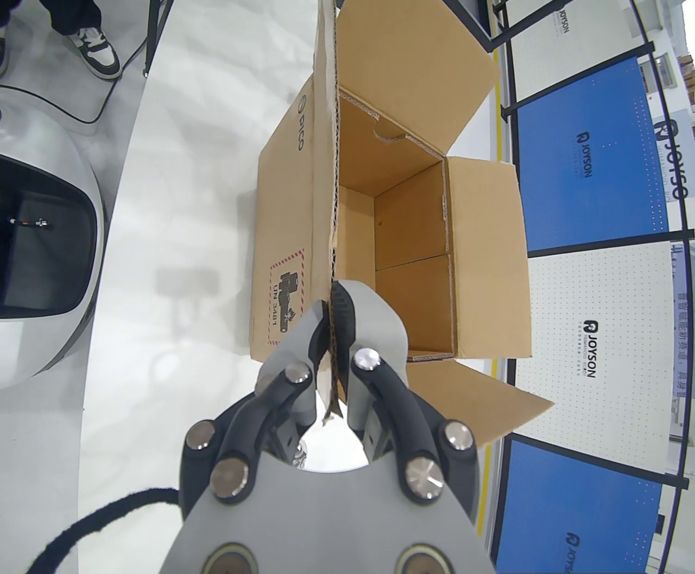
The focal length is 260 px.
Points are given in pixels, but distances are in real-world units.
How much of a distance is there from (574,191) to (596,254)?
0.536 m

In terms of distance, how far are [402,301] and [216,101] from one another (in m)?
0.405

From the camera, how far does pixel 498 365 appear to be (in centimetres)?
215.3

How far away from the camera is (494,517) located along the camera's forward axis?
1.960 metres

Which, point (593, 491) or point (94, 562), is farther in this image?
point (593, 491)

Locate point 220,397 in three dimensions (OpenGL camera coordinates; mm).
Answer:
(-149, -144, -354)

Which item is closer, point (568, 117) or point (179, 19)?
point (179, 19)

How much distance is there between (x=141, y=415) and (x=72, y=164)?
53.1 cm

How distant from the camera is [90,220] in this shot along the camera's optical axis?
557mm

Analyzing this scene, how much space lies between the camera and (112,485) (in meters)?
0.283

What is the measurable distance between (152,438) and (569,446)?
2.496 m

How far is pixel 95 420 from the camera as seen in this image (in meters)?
0.279

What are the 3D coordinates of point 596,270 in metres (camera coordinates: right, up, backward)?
(1.908, 0.143, -1.716)

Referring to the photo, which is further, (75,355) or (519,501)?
(519,501)

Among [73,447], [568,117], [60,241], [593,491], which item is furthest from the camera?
[568,117]

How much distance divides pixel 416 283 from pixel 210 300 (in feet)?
0.981

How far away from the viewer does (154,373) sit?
31.3 centimetres

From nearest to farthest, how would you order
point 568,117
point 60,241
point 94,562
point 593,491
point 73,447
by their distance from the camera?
point 94,562, point 60,241, point 73,447, point 593,491, point 568,117

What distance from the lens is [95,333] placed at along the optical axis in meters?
0.282

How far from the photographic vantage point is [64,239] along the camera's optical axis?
21.38 inches

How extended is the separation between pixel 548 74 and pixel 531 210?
4.034 ft

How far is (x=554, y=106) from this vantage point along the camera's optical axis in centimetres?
201.8

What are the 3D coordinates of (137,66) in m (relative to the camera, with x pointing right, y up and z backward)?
(-0.623, 0.731, -0.783)
